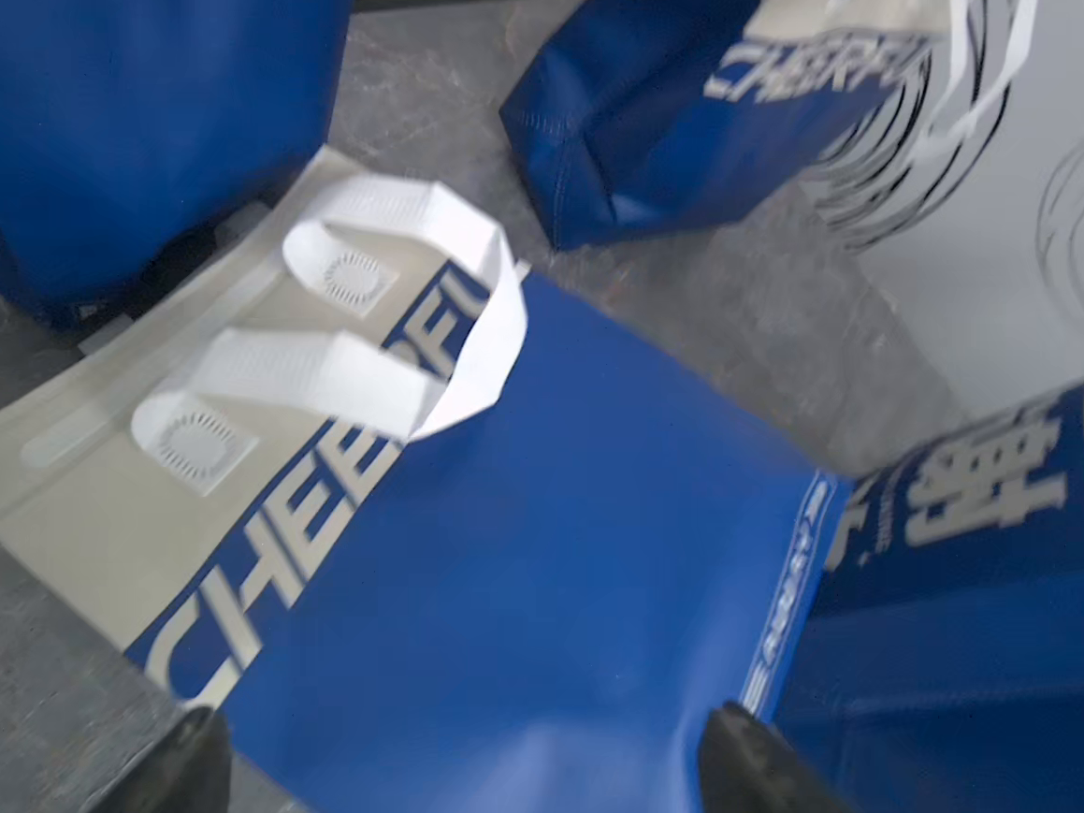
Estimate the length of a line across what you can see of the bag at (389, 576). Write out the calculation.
True size ≈ 18.5 cm
Edge pixels: (251, 760), (592, 309)
Size in pixels = sqrt((592 - 251)^2 + (760 - 309)^2) = 565 px
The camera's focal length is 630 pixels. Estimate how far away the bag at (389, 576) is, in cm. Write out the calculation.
Distance from the camera = focal length * true size / size in pixels = 630 * 18.5 / 565 = 20.6 cm
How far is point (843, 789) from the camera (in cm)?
33.6
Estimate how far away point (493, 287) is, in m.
0.23
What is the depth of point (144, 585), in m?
0.19
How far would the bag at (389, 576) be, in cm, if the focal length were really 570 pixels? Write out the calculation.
Distance from the camera = focal length * true size / size in pixels = 570 * 18.5 / 565 = 18.7 cm
